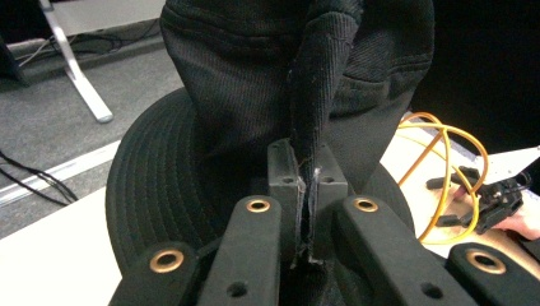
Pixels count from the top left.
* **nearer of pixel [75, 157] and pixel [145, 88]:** Pixel [75, 157]
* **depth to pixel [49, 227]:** 0.40 m
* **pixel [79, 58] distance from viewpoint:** 1.68 m
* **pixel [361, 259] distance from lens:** 0.06 m
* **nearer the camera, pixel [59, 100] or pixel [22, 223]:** Pixel [22, 223]
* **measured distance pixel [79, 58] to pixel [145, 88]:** 0.52 m
